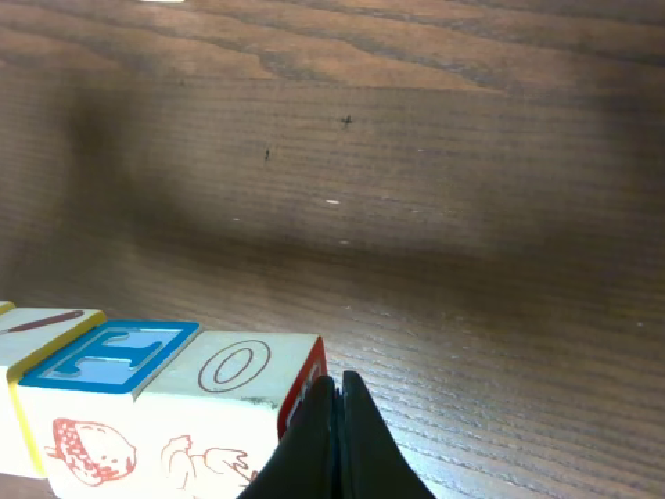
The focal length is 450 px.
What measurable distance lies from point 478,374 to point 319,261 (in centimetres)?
7.5

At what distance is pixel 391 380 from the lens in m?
0.17

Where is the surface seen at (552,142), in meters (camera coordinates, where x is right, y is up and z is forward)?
(0.083, 0.041, 0.170)

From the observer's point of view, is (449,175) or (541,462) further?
(449,175)

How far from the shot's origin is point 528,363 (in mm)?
160

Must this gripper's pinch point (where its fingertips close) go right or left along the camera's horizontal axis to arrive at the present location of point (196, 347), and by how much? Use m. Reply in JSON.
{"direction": "left", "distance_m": 0.031}

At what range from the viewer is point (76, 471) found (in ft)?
0.32

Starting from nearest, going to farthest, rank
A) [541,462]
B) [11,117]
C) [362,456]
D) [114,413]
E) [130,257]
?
1. [362,456]
2. [114,413]
3. [541,462]
4. [130,257]
5. [11,117]

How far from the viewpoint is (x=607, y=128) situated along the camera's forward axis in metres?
0.17

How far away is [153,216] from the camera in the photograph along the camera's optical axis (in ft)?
0.71

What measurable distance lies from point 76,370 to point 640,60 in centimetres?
20.8

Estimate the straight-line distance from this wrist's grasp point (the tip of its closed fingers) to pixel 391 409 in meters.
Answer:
0.08

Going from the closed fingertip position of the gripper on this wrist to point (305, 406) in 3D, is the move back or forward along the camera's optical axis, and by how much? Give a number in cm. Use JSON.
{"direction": "back", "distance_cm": 1.8}

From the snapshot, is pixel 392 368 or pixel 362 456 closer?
pixel 362 456

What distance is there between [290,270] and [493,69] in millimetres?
116

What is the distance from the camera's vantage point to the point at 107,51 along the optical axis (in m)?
0.24

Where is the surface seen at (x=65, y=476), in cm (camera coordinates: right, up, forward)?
(-6.0, -5.1, 10.0)

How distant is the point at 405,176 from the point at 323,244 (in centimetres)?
4.4

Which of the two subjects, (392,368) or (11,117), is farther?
(11,117)

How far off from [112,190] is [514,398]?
20.5 cm

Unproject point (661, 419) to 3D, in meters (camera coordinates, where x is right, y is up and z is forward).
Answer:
(0.107, -0.055, 0.146)

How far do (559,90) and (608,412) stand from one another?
117 mm

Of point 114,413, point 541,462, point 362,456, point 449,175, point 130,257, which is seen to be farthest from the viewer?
point 130,257

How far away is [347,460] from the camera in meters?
0.06

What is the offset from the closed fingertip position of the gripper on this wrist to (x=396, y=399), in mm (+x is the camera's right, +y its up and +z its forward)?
(26, -22, 76)

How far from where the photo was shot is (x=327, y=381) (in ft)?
0.29

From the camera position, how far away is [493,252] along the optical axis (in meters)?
0.17
